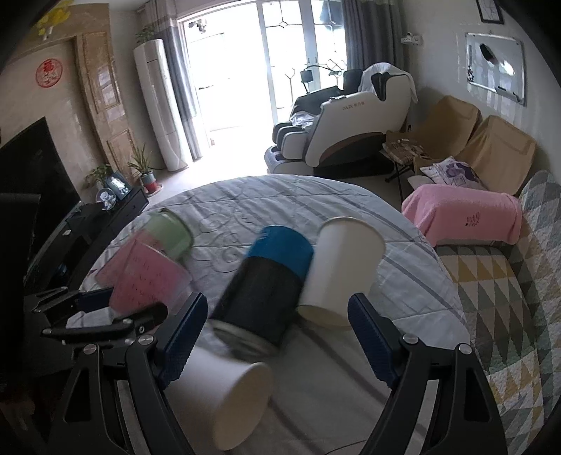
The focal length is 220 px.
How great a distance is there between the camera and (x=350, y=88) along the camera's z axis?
1654mm

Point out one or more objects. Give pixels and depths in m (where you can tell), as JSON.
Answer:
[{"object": "quilted sofa", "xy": [498, 315]}, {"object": "white paper cup", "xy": [340, 272], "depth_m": 0.168}, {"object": "pink towel", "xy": [463, 214]}, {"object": "blue-and-black can", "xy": [267, 291], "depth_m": 0.164}]

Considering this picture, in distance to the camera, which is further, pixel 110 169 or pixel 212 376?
pixel 110 169

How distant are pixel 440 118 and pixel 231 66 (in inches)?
97.96

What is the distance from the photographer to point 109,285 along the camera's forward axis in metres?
0.179

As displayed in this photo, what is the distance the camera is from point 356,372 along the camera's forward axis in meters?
0.150

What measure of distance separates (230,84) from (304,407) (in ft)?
10.357

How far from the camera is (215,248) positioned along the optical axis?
11.09 inches

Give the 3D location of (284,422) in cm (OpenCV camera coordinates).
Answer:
(0.7, 14.6, 12.7)

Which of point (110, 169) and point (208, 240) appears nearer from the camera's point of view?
point (208, 240)

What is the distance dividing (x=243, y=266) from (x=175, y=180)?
236.2cm

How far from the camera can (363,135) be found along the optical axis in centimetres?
144.2

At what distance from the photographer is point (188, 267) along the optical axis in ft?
0.858

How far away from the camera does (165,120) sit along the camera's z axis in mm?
1962

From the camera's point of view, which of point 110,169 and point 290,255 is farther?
point 110,169

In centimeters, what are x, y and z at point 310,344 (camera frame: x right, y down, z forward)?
(3.0, 9.4, 17.7)

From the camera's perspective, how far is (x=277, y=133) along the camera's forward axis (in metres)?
1.784

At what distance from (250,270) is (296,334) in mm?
74
